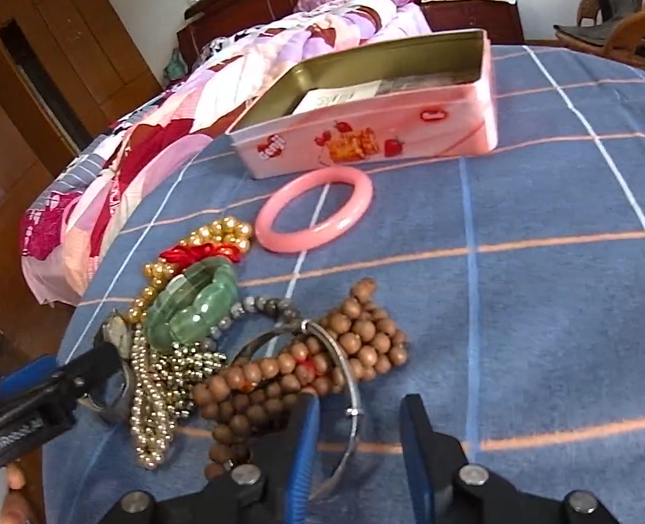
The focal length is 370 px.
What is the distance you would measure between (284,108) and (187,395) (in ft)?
0.92

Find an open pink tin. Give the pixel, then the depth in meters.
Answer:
[377, 136], 0.232 meters

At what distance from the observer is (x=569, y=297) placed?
0.12m

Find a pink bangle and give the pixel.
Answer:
[313,211]

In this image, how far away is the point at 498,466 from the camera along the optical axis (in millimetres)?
91

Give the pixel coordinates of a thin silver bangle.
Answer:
[349,383]

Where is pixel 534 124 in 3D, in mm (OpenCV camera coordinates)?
(140, -99, 210)

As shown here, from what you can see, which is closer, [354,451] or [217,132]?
[354,451]

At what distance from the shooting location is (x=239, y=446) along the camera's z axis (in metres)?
0.11

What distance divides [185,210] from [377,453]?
10.70 inches

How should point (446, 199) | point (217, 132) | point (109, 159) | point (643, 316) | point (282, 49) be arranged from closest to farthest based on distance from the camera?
point (643, 316), point (446, 199), point (217, 132), point (282, 49), point (109, 159)

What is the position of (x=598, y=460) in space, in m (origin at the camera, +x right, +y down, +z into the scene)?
(0.082, 0.057, 0.075)

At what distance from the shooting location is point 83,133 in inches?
97.25

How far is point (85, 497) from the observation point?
13.5cm

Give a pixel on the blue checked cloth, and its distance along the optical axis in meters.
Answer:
(606, 275), 0.119 meters

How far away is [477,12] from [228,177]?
1.96 m

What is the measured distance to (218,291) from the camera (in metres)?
0.18

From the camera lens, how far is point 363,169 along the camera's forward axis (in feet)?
0.80

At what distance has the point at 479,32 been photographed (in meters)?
0.26

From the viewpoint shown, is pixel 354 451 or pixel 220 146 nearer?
pixel 354 451

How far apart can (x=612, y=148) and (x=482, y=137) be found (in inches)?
3.31
